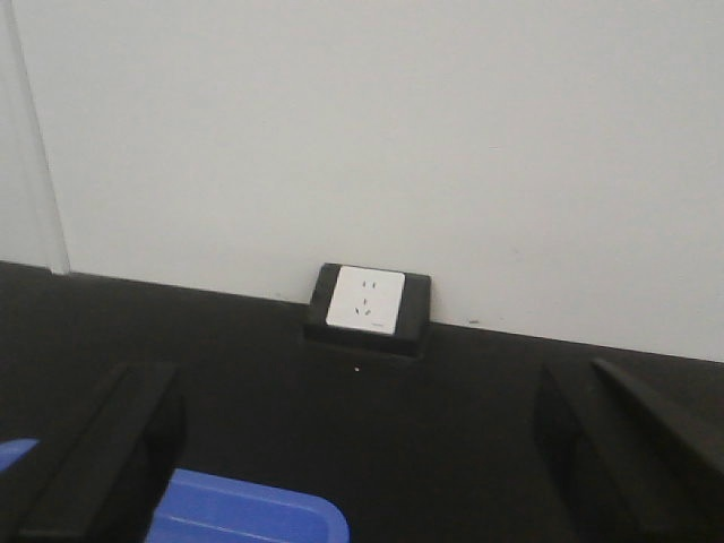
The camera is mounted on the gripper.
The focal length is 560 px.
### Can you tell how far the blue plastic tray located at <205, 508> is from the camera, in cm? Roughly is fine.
45 cm

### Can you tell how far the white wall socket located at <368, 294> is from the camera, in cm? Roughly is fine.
71 cm

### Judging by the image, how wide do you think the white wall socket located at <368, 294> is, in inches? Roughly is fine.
3 in

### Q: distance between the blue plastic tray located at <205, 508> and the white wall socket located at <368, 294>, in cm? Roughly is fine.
33 cm

